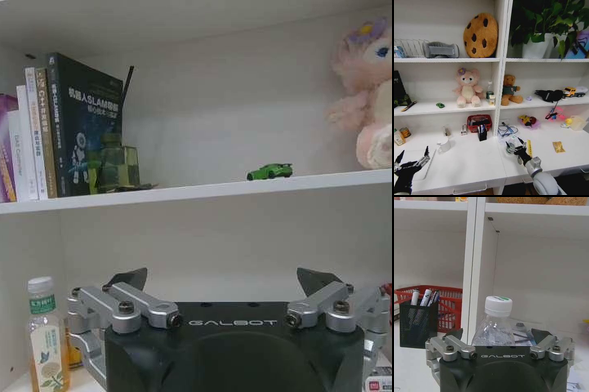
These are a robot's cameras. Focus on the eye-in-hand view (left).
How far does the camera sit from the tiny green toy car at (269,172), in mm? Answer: The tiny green toy car at (269,172) sits about 498 mm away.
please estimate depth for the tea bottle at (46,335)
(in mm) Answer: About 556 mm.
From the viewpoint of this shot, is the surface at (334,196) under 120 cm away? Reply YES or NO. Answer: YES
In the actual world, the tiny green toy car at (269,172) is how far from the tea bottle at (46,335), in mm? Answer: About 470 mm.
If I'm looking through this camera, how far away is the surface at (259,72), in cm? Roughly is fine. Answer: That's 68 cm.
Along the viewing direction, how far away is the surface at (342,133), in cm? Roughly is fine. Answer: Roughly 64 cm from the viewpoint.
